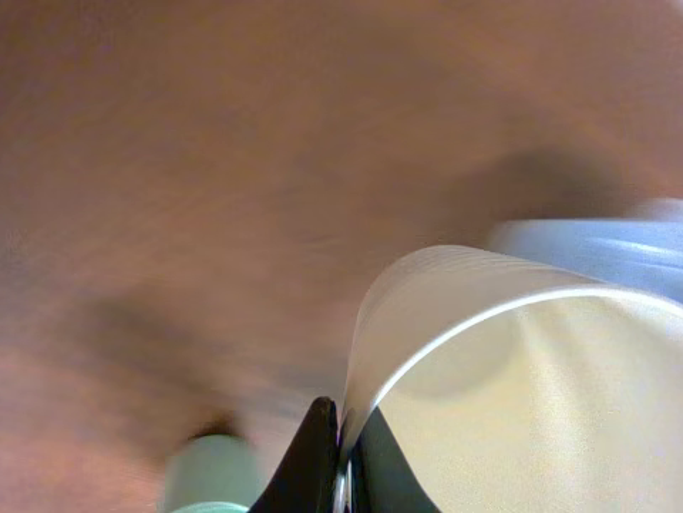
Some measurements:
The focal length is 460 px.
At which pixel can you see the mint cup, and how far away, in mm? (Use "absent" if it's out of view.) (212, 478), 246 mm
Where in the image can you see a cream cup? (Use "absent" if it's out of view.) (561, 399)
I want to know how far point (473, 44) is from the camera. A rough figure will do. 291 mm.
